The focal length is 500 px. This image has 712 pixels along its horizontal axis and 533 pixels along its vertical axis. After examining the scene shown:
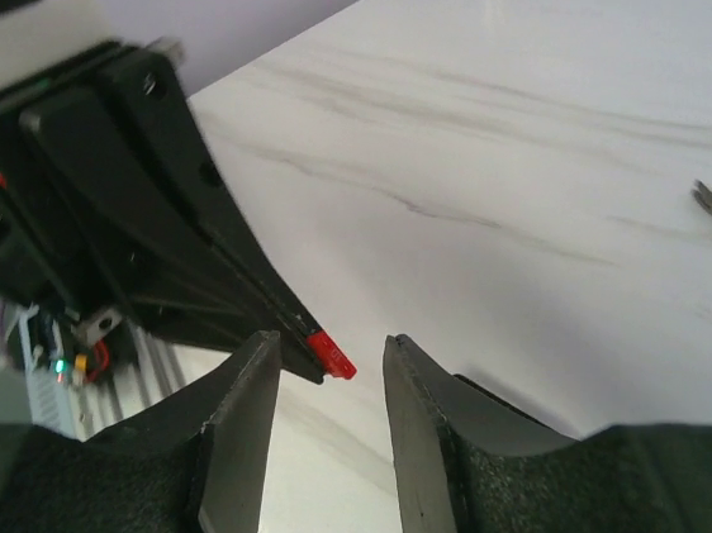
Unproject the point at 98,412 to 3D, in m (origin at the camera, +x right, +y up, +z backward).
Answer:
(-0.247, -0.140, -0.462)

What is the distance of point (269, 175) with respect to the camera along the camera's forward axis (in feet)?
1.911

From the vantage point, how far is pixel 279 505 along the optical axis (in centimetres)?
38.5

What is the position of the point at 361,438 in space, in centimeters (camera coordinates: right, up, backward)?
(0.4, -13.9, -39.7)

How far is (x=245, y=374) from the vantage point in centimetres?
10.3

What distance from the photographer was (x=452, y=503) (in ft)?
0.212

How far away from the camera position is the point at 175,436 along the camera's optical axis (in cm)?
7.0

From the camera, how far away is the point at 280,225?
0.537m

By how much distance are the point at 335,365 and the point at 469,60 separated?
529 millimetres

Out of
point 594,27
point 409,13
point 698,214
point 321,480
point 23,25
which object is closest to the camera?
point 23,25

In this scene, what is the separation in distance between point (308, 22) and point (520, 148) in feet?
1.372

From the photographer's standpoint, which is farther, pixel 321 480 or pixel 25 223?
pixel 321 480

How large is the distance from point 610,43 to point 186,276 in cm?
57.5

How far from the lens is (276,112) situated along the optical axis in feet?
2.108

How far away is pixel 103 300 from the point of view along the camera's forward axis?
0.190 metres

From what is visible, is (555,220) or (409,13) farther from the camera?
(409,13)

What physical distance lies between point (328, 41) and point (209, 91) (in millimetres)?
181

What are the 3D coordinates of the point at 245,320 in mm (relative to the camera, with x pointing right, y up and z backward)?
(-40, -20, -178)

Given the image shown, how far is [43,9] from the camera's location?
153 mm

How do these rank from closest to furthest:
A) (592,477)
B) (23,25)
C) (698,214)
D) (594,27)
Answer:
(592,477) → (23,25) → (698,214) → (594,27)

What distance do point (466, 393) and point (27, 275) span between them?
1.470ft

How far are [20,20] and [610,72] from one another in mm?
555

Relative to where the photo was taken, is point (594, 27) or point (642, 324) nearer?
point (642, 324)
